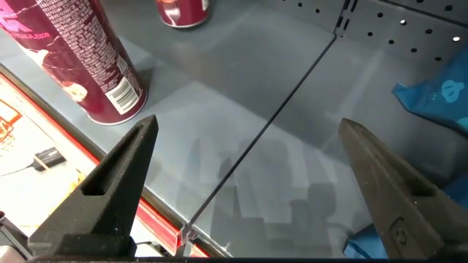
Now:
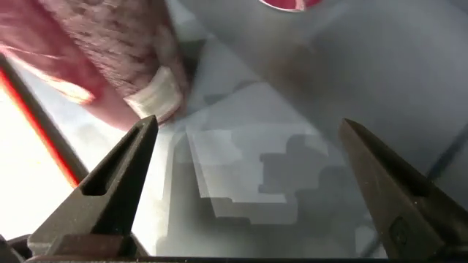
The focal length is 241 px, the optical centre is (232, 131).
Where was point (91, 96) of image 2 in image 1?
[87, 93]
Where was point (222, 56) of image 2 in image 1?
[166, 76]
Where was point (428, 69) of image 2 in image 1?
[292, 61]
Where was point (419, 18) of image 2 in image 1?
[284, 35]
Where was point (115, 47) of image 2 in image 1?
[98, 64]
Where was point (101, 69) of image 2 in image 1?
[92, 75]
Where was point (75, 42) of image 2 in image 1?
[81, 61]
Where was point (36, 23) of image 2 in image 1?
[67, 54]
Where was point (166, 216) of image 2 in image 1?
hidden
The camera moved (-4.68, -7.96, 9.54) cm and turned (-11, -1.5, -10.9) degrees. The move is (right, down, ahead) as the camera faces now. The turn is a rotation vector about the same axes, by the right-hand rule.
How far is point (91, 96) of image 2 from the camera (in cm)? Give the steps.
Match in image 1: (87, 93)
Lens distortion: small
Corrected for the turn = (87, 93) rotated by (11, 1.5, 10.9) degrees = (102, 17)
Parallax in y = 17 - 96 = -79 px
Pixels from centre = 17 - 131 = -114 px
Depth = (focal length × move down - pixels from centre × move ahead) / parallax = (241 × (-7.96) - (-114) × 9.54) / (-79) = (-1918.36 - (-1087.56)) / (-79) = -830.8 / (-79) = 10.5 cm
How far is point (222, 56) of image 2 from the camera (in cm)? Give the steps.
Match in image 1: (166, 76)
Lens distortion: small
Corrected for the turn = (166, 76) rotated by (11, 1.5, 10.9) degrees = (185, 13)
Parallax in y = 13 - 56 = -43 px
Pixels from centre = 13 - 131 = -118 px
Depth = (focal length × move down - pixels from centre × move ahead) / parallax = (241 × (-7.96) - (-118) × 9.54) / (-43) = (-1918.36 - (-1125.72)) / (-43) = -792.64 / (-43) = 18.4 cm
